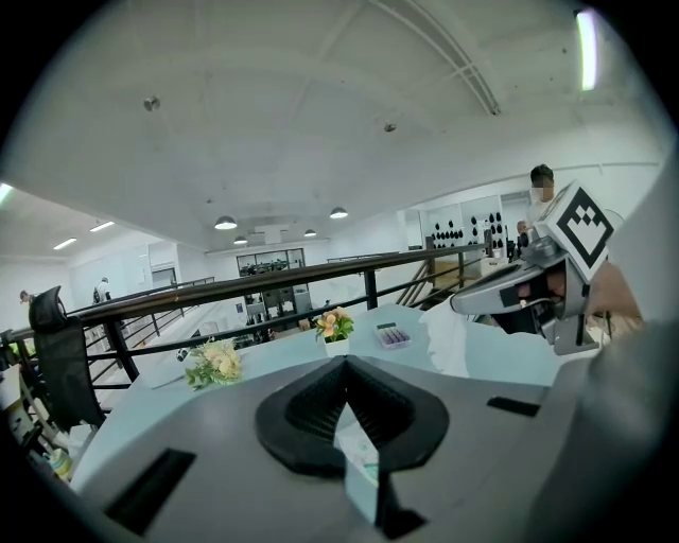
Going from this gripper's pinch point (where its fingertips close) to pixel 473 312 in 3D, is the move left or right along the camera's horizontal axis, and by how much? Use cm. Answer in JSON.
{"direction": "right", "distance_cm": 13.1}

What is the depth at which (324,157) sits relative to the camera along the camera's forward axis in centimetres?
321.2

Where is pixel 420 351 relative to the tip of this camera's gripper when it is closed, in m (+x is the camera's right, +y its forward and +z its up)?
(0.216, 0.295, -0.167)

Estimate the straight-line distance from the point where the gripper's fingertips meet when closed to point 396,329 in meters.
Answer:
0.466

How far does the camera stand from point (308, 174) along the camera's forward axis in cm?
372.9

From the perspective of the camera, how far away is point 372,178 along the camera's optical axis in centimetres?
403.1

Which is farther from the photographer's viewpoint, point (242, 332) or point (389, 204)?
point (389, 204)

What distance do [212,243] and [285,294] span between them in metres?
3.839

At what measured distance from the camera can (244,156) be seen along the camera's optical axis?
8.193 ft

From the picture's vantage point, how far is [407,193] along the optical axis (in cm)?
342.6

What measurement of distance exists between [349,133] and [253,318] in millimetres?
7173

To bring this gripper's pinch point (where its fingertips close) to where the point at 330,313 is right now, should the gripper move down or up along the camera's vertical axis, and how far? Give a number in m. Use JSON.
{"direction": "down", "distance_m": 0.058}

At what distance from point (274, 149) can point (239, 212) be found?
286.7 centimetres

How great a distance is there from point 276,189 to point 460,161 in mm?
4452

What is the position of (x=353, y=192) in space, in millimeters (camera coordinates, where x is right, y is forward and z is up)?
(379, 4782, 2619)

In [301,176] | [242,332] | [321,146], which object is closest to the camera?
[242,332]

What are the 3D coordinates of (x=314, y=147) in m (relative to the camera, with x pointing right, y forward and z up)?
(-0.577, 2.843, 2.672)

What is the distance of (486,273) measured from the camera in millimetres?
1157

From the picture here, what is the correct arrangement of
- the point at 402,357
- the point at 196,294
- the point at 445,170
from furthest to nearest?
the point at 445,170, the point at 196,294, the point at 402,357

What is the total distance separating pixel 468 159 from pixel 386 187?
6.778 ft

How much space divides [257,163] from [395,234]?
12.831ft

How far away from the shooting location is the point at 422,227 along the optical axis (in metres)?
4.642

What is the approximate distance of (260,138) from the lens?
7.230ft

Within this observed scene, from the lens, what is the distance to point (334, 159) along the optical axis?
3.350 m

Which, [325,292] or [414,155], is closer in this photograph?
[414,155]

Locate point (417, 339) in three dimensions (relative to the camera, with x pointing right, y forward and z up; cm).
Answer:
(24.3, 46.8, -21.2)

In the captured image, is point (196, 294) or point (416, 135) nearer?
point (196, 294)
